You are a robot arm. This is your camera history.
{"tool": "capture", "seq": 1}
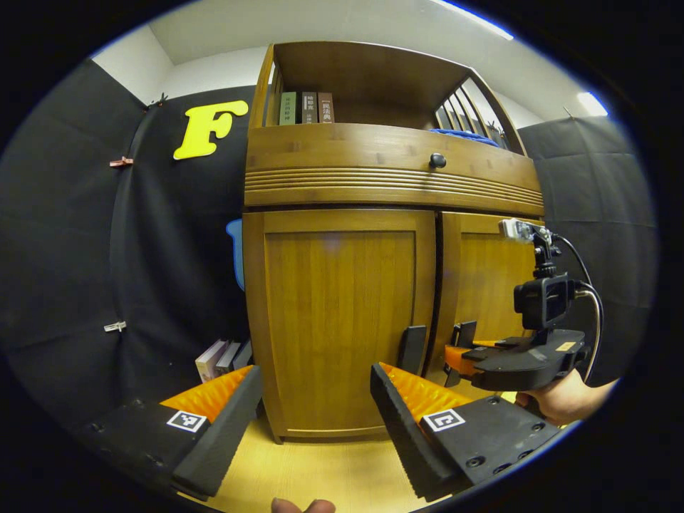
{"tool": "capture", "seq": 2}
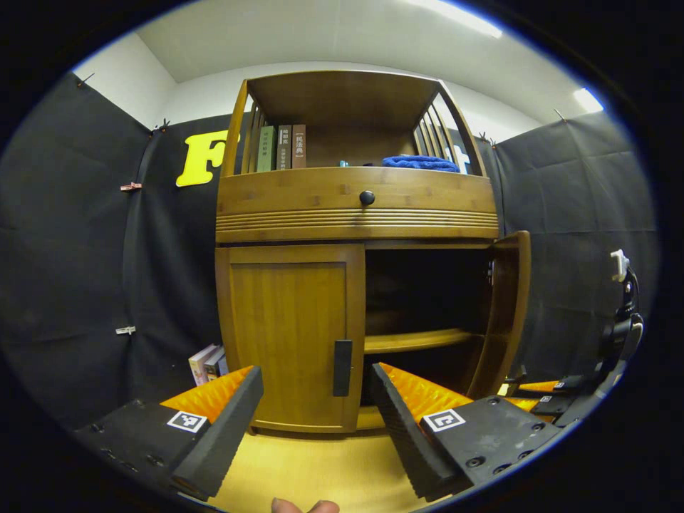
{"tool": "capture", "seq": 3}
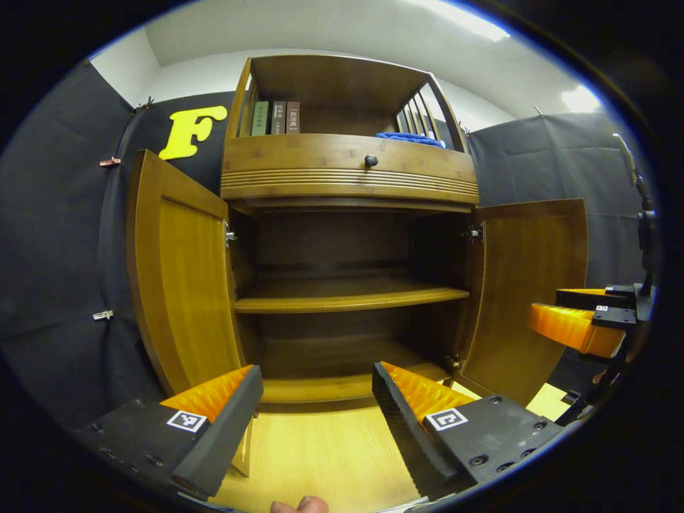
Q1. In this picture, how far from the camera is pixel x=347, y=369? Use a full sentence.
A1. From where the picture was taken, pixel x=347, y=369 is about 615 mm away.

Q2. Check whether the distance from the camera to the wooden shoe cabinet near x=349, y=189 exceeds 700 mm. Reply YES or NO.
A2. NO

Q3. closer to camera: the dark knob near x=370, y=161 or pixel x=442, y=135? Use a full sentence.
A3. Between the dark knob near x=370, y=161 and pixel x=442, y=135, the one closer to the camera is the dark knob near x=370, y=161.

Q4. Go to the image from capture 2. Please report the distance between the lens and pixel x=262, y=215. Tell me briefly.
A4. Along the camera's viewing axis, pixel x=262, y=215 is 379 mm out.

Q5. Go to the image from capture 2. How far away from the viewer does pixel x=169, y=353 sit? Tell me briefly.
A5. Looking through the camera, pixel x=169, y=353 is about 733 mm away.

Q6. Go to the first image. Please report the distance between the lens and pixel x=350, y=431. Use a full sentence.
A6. The estimated depth of pixel x=350, y=431 from the camera is 335 mm.

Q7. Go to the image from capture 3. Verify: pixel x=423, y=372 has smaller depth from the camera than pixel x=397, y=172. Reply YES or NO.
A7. NO

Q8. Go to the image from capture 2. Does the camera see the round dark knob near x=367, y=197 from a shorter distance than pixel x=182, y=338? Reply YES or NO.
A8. YES

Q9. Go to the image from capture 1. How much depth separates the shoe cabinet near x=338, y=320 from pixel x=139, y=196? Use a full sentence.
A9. The camera's distance to pixel x=139, y=196 is greater than its distance to the shoe cabinet near x=338, y=320 by 253 mm.

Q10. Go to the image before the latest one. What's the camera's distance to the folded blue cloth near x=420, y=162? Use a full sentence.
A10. The estimated depth of the folded blue cloth near x=420, y=162 from the camera is 471 mm.

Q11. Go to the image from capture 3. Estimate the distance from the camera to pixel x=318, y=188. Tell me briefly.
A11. Pixel x=318, y=188 has a depth from the camera of 390 mm.

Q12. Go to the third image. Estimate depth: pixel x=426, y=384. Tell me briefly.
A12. Pixel x=426, y=384 lies at roughly 103 mm from the camera.

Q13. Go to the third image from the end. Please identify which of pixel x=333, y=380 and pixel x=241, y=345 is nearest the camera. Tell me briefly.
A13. Depth-wise, of pixel x=333, y=380 and pixel x=241, y=345, the nearer is pixel x=333, y=380.

